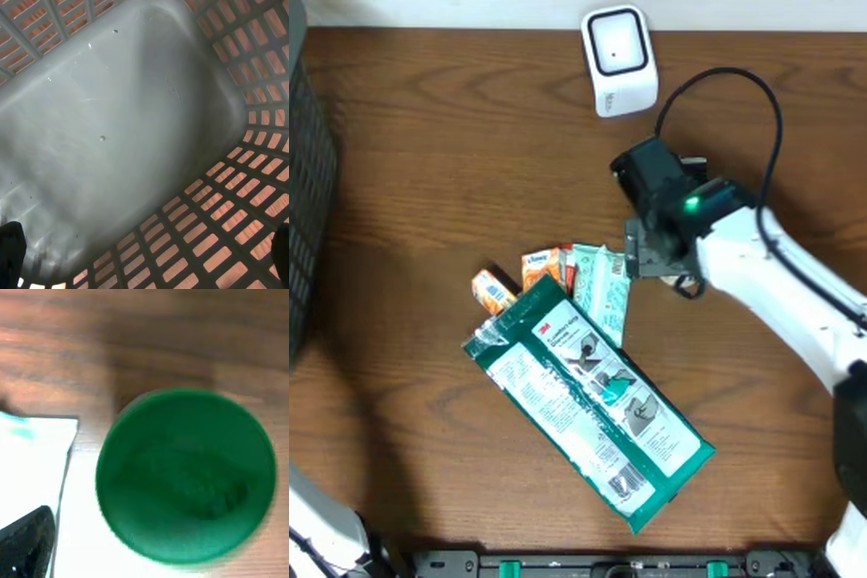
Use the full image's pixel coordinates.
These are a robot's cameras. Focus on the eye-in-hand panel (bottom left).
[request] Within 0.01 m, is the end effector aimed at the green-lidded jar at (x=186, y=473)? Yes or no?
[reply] No.
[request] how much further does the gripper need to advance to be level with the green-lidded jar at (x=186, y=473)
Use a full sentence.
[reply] Moving straight along its axis, the tool tip reaches the level of the green-lidded jar at (x=186, y=473) after 0.6 cm.
